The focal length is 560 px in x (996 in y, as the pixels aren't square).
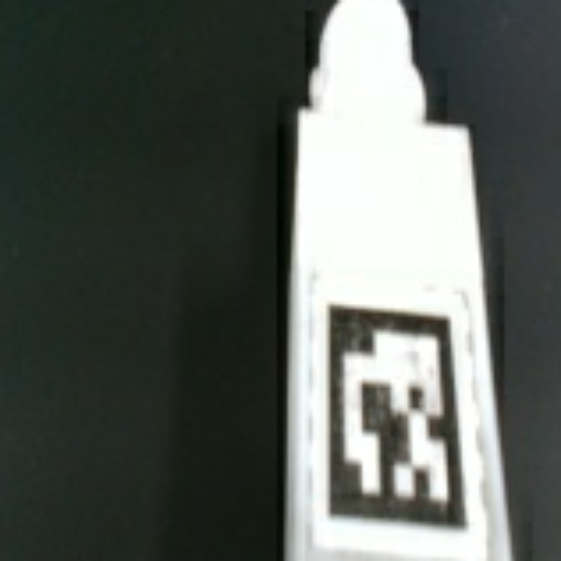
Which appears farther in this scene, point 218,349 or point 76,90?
point 76,90

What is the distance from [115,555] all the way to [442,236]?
0.065 meters

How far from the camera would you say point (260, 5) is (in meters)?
0.149

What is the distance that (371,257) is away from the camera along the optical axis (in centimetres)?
8.7

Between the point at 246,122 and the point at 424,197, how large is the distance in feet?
0.183

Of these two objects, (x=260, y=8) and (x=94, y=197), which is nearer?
(x=94, y=197)

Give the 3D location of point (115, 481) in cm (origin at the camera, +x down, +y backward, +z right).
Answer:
(2.1, -10.6, -3.1)

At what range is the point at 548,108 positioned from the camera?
0.143m

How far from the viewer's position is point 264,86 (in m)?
0.140

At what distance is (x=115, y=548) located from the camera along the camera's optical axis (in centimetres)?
10.2

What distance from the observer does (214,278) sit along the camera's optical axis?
0.398 ft

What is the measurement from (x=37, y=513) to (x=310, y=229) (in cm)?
5.9

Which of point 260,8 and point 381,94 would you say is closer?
point 381,94

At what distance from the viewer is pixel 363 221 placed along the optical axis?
89mm

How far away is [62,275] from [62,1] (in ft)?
0.153

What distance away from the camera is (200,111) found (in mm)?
136

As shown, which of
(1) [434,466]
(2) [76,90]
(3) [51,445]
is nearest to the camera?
(1) [434,466]

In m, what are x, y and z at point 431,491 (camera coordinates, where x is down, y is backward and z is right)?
(0.016, -0.074, 0.020)

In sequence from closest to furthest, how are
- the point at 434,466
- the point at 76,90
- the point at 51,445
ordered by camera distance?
1. the point at 434,466
2. the point at 51,445
3. the point at 76,90

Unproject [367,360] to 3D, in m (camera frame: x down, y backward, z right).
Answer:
(0.007, -0.081, 0.013)

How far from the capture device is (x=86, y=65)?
13.9 centimetres
